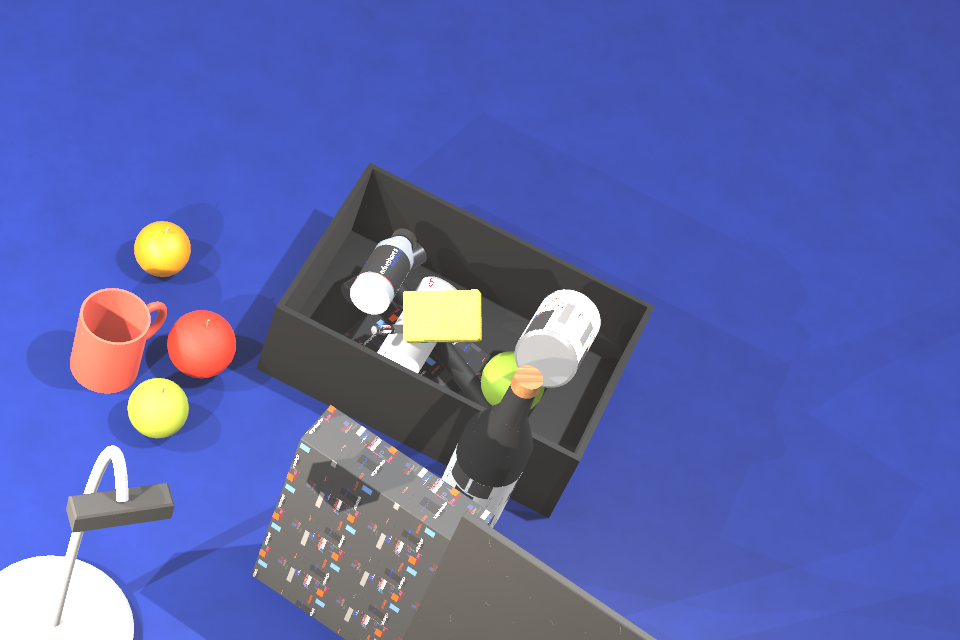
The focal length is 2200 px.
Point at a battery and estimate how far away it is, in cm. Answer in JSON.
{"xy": [387, 329], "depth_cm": 251.5}
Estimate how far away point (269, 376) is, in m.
2.552
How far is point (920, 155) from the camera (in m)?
3.076
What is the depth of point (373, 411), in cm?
252.5
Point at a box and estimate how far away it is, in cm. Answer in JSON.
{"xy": [358, 531], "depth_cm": 223.0}
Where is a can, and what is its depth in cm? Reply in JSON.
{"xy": [559, 336], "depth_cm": 246.3}
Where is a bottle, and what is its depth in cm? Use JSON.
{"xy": [384, 273], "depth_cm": 252.6}
